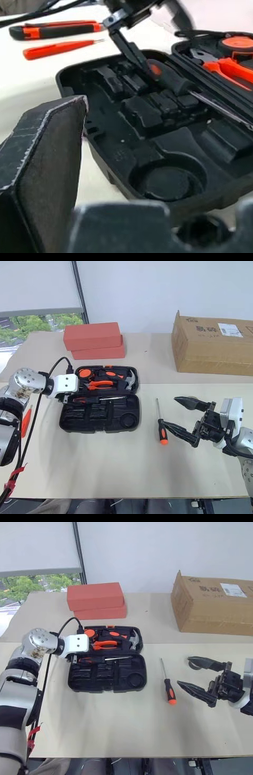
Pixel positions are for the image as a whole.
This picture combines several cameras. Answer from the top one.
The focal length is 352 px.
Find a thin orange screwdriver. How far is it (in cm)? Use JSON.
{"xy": [62, 46], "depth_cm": 51.2}
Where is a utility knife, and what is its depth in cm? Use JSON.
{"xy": [56, 29], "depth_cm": 54.6}
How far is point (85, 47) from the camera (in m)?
0.54
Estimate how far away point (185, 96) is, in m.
0.36
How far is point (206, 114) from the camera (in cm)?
35.5
